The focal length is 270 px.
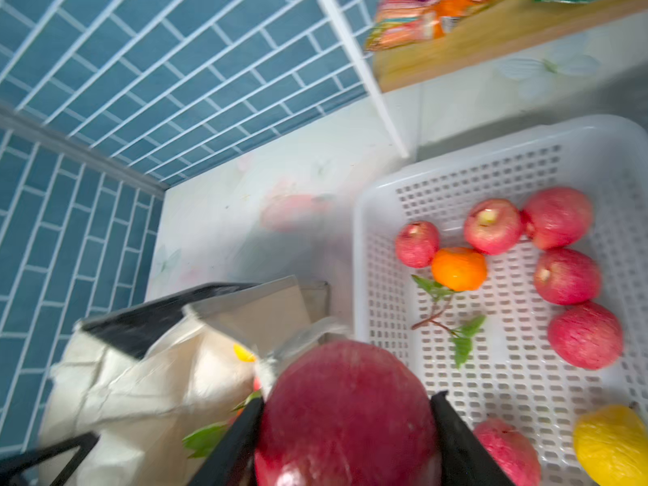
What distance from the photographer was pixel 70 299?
0.657 m

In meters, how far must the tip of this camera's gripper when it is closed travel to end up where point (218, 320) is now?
0.165

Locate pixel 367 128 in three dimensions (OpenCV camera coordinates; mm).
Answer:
(84, -196, 506)

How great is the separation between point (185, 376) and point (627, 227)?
53.5 centimetres

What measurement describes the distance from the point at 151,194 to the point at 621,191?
3.282 feet

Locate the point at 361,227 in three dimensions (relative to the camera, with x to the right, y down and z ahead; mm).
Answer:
(46, -17, 325)

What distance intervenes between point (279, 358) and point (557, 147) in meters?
0.311

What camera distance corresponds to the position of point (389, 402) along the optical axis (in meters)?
0.070

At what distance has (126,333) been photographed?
0.266 metres

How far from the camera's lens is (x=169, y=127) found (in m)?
0.663

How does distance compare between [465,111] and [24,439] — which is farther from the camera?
[24,439]

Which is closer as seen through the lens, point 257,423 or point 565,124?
point 257,423

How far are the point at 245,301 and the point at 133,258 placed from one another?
0.678 m

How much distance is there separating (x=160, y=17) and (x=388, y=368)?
590 mm

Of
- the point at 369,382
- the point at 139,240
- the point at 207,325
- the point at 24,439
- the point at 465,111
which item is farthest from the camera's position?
the point at 139,240

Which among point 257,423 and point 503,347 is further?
point 503,347

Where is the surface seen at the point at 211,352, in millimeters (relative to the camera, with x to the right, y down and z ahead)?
(-170, 158, 424)

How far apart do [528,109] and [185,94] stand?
2.000 feet

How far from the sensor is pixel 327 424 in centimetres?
6.7

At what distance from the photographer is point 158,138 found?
2.287 feet

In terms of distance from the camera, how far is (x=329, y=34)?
1.521 ft

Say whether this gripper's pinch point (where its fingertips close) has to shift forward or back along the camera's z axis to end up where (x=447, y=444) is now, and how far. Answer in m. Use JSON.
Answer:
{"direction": "back", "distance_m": 0.021}

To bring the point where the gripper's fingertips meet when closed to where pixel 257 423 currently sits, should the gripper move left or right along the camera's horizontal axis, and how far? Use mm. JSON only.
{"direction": "left", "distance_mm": 25}

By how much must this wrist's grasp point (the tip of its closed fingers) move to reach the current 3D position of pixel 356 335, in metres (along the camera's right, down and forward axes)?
(0.030, 0.038, 0.192)

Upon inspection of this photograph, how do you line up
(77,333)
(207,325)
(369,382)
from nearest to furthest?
(369,382) < (207,325) < (77,333)

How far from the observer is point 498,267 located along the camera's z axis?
1.051 ft

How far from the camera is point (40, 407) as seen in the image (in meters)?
0.581
